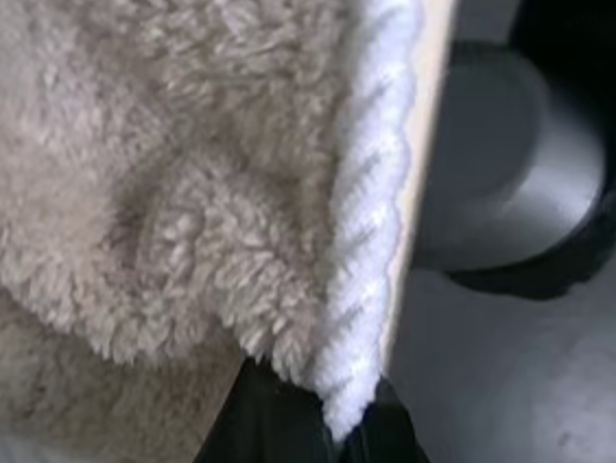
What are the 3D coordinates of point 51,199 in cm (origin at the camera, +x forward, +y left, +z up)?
(13.9, 4.2, 0.5)

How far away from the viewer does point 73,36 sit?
0.472 ft

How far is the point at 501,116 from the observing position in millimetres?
368

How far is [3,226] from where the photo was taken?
0.133 meters

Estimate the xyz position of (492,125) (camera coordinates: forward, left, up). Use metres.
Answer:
(0.369, -0.075, 0.043)

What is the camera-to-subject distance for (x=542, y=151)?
0.366 metres

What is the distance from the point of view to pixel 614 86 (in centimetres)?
39.4

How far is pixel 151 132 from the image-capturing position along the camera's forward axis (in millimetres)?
139

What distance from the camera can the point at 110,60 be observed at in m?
0.142

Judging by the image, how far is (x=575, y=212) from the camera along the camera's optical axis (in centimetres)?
39.3

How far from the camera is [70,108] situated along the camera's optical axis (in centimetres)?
14.4
